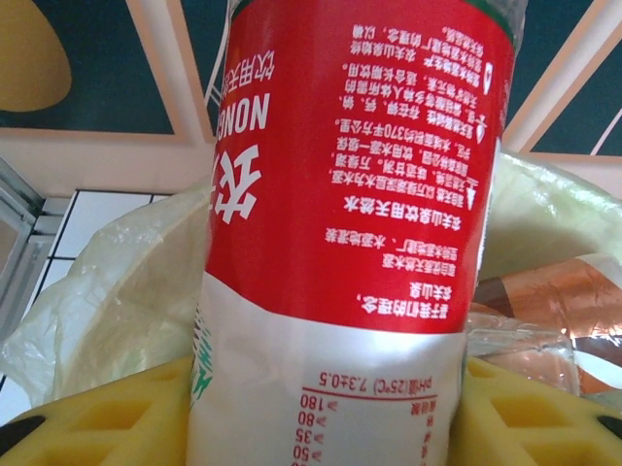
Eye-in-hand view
how should u move the fingers to reach the red-labelled bottle at (350, 193) (side, height, depth)
A rough figure will do. Answer in a sentence.
Answer: The fingertips need to go 5 mm right, 53 mm up and 16 mm back.
